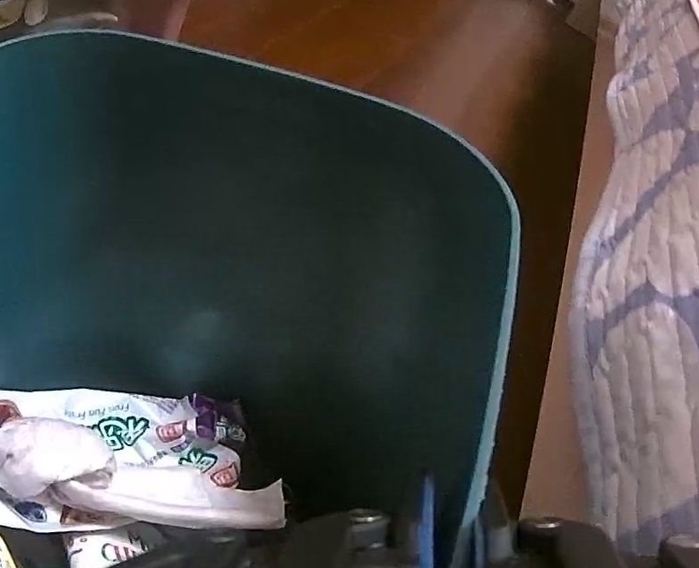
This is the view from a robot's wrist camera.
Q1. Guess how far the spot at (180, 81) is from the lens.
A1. 9.1 in.

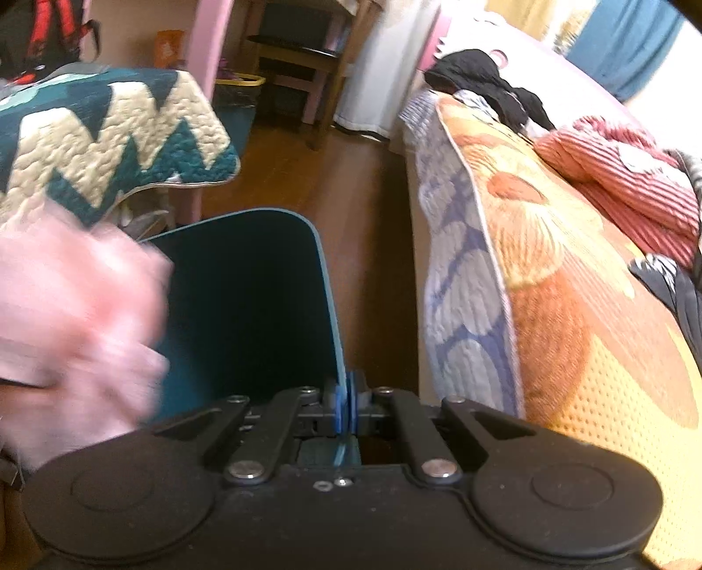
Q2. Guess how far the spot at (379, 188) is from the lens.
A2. 44.6 in.

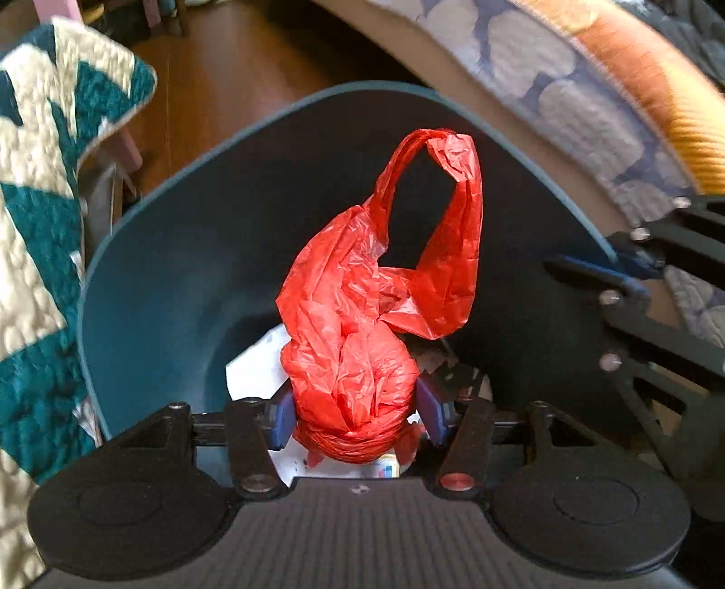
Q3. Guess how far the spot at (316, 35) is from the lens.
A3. 30.3 in.

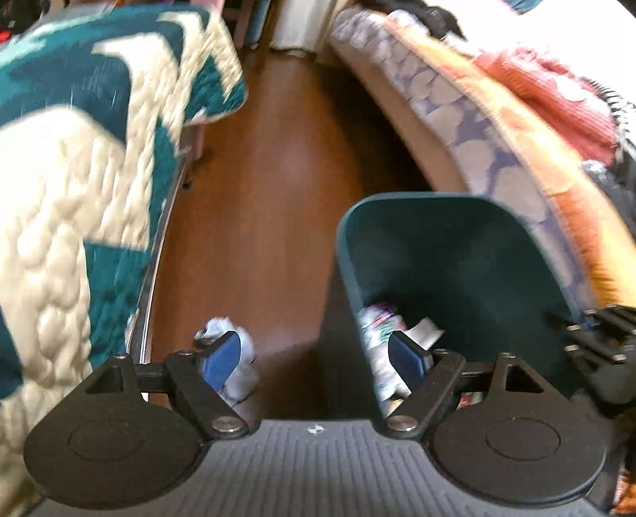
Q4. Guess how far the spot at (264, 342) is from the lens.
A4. 17.4 in.

